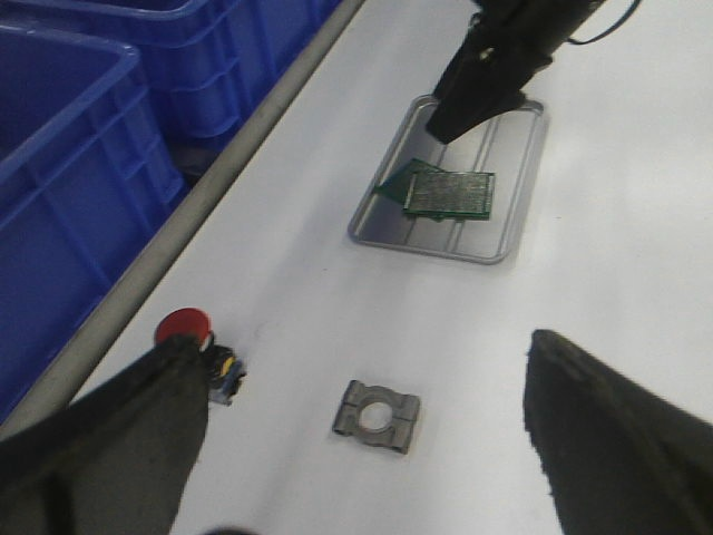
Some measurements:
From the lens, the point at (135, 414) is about 83 millimeters away.
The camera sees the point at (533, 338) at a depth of 106 millimeters.
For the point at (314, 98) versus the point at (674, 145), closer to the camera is the point at (674, 145).
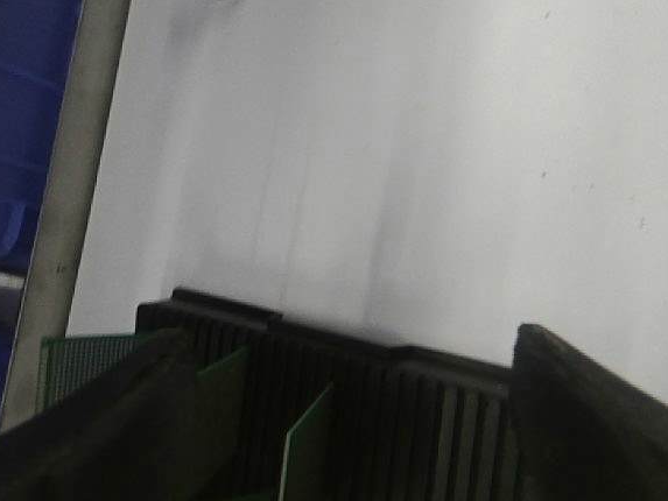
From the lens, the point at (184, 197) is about 404 millimeters away.
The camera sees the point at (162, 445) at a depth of 98 millimeters.
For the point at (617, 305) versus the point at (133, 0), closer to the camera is the point at (617, 305).
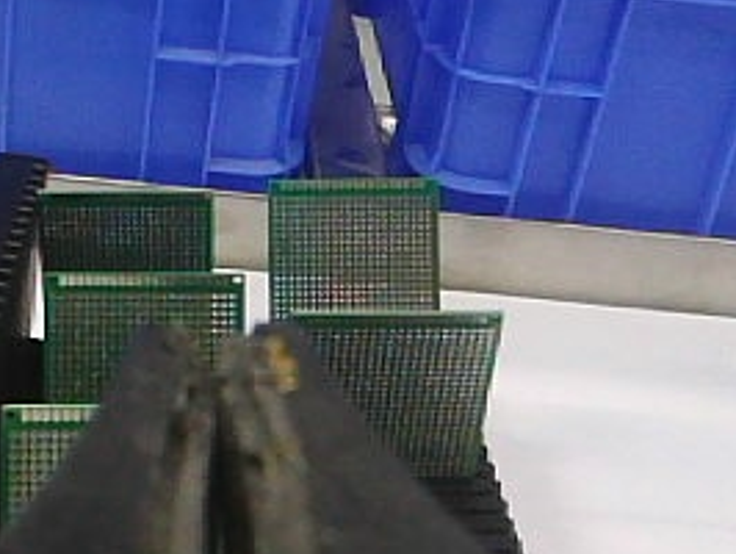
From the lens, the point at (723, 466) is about 545 millimeters away.
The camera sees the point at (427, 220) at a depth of 478 millimeters.
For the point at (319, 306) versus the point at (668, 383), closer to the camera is the point at (319, 306).
